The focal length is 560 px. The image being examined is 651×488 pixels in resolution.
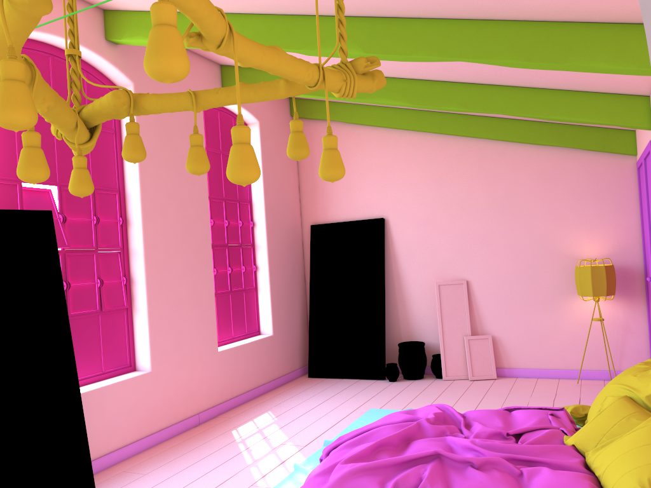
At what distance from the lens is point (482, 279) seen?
7414mm

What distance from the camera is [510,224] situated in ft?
23.8

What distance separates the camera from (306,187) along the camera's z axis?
850 centimetres

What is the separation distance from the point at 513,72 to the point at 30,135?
4.20 m

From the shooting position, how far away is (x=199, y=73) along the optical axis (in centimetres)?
649

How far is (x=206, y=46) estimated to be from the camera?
1682 mm

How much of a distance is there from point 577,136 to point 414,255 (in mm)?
2529

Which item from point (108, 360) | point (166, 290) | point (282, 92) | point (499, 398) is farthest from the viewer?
point (499, 398)

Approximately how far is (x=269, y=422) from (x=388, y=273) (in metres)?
2.92

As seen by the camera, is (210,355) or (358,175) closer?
(210,355)

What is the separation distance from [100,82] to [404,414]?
4.13 metres

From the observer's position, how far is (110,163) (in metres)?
5.47

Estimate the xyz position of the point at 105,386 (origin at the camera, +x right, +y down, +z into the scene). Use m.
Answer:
(-1.94, 1.20, 4.97)

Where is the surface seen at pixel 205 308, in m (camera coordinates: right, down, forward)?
(-1.35, 0.65, 6.29)

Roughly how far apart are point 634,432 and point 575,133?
4.53 m

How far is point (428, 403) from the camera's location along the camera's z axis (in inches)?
247

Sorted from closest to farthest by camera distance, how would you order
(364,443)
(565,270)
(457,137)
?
(364,443)
(565,270)
(457,137)

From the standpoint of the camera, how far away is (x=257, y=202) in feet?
25.1

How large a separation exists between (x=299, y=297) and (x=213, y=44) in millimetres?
6783

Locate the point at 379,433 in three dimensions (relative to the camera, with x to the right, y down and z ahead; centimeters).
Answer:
(40, 135, 416)

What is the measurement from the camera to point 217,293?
688cm

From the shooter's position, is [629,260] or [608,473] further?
[629,260]

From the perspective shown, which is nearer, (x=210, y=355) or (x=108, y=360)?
(x=108, y=360)
